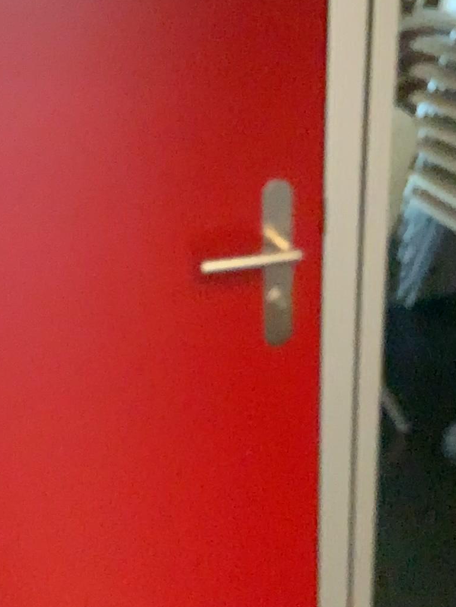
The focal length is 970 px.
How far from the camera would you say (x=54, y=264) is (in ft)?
3.82

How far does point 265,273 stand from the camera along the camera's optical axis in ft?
4.15

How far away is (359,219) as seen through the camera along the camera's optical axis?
4.22 ft

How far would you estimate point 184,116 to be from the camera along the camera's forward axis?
3.77 ft

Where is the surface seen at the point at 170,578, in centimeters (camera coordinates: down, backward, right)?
(40, -142, -8)

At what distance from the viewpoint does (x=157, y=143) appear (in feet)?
3.77

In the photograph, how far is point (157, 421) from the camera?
130 centimetres

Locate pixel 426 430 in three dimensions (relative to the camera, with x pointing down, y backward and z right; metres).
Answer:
(0.36, -2.79, 0.56)

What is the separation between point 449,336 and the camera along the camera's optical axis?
3239 millimetres

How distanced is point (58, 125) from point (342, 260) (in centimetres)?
42

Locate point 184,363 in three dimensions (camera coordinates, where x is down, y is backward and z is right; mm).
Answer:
(79, -1282, -57)

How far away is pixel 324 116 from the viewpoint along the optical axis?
1212 mm

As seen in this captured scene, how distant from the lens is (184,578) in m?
1.43
